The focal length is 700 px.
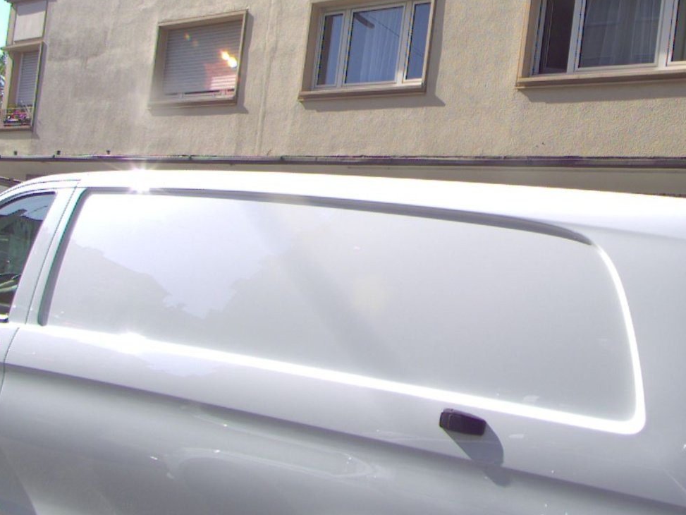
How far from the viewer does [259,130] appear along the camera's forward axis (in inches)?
451

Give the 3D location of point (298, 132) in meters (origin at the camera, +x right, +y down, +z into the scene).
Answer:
(-0.62, -1.80, 10.88)

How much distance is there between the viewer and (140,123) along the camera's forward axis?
44.1 feet

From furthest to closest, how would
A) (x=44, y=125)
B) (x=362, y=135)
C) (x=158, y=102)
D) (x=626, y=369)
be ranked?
(x=44, y=125), (x=158, y=102), (x=362, y=135), (x=626, y=369)

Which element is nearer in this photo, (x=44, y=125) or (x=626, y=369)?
(x=626, y=369)

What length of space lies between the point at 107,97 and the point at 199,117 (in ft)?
9.10

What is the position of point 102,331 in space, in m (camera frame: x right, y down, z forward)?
(-0.86, 0.26, 2.69)

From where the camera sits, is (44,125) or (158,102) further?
(44,125)

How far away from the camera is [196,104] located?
1248cm

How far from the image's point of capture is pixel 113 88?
14.1 m

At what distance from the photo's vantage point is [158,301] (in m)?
2.59

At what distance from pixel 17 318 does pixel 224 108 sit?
30.7 feet

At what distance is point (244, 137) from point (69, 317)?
900 cm

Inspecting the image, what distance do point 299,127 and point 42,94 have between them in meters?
7.39

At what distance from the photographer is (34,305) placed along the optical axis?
301cm

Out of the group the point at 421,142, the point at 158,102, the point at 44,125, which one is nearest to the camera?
the point at 421,142

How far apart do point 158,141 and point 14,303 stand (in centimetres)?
1035

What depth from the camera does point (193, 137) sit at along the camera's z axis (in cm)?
1247

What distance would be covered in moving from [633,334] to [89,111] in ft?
47.3

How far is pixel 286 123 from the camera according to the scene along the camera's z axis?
11.0 m

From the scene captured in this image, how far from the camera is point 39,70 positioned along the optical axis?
51.9ft

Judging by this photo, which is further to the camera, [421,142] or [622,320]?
[421,142]

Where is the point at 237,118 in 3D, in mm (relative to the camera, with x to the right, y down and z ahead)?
(-1645, -2133, 11837)
